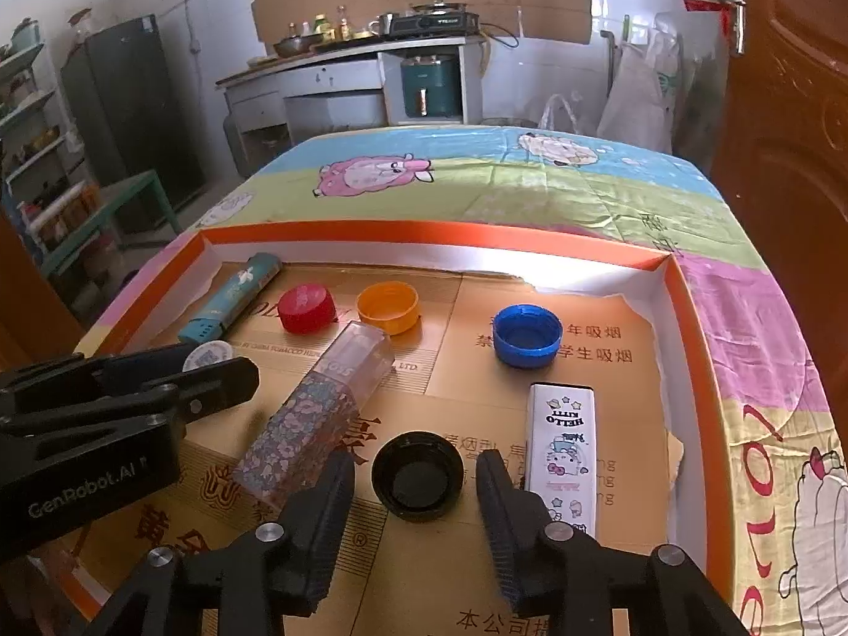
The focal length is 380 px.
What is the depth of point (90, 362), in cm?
12.7
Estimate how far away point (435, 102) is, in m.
1.325
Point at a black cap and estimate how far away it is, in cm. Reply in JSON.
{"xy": [416, 473], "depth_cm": 12.6}
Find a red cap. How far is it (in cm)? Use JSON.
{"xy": [306, 307], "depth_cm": 18.5}
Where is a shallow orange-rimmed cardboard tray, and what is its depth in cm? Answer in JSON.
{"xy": [412, 623], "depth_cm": 10.1}
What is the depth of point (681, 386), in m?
0.131
